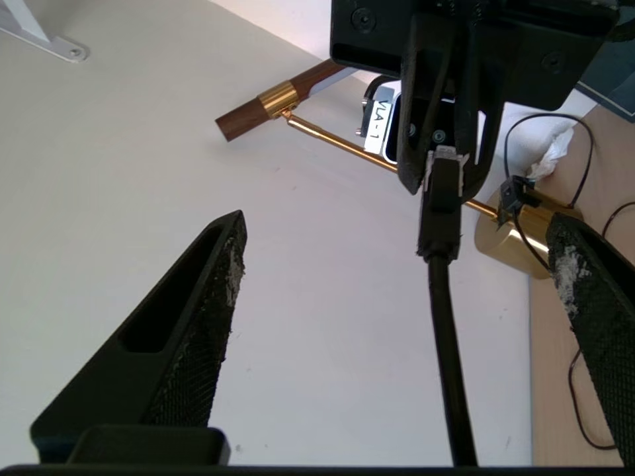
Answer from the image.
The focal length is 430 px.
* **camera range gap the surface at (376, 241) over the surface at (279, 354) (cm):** 12.6
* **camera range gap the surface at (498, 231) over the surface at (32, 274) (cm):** 12.6
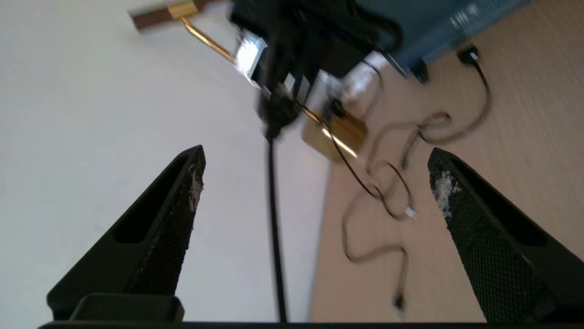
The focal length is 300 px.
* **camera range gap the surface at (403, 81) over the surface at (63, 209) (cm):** 28.5
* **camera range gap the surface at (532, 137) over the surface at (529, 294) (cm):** 31.5
